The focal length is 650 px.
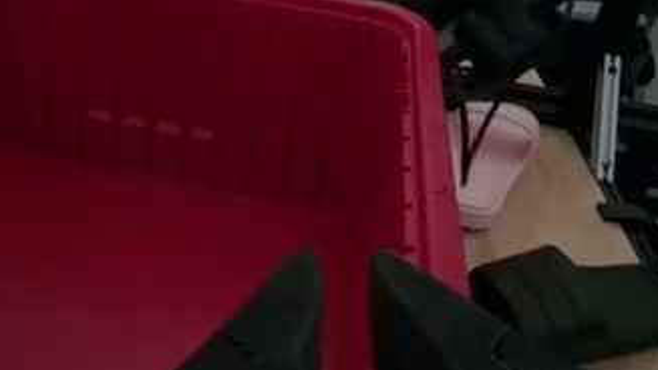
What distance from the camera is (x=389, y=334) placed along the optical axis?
0.298ft

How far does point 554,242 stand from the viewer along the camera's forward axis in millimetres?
665

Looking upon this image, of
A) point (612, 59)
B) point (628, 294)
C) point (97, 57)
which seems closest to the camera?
point (97, 57)

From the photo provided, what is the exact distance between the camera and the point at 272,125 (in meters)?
0.424

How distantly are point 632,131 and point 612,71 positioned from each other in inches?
3.91

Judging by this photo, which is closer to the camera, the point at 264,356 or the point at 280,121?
the point at 264,356

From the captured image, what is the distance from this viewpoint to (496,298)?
0.532 m

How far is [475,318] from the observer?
0.260 ft

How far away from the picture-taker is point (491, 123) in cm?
73.7

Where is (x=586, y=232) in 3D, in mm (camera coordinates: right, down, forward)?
(264, 48, 688)

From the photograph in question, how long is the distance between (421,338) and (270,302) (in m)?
0.020

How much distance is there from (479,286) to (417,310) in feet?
1.587

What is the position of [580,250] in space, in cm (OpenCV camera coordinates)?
(24.8, 6.5, 66.1)

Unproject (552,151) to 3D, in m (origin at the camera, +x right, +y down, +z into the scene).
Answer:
(0.270, -0.041, 0.810)

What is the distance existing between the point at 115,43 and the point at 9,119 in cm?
11.2

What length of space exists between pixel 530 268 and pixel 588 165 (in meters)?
0.312

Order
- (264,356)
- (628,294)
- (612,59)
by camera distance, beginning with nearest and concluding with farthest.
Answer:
(264,356) < (628,294) < (612,59)

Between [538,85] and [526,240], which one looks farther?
[538,85]

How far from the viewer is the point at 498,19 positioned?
0.585m

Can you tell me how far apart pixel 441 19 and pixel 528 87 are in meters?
0.333

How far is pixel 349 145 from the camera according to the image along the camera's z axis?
1.364 feet

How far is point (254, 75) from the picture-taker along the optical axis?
402 millimetres
